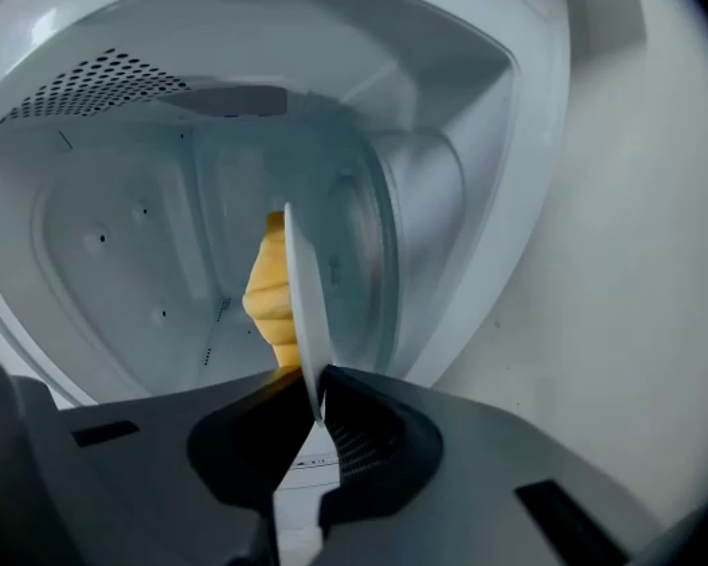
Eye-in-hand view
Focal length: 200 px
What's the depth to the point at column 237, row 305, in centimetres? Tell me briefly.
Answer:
Somewhere near 32.2cm.
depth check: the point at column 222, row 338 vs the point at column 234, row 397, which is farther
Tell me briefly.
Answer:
The point at column 222, row 338 is the farther one.
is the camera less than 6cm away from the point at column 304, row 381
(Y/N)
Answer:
N
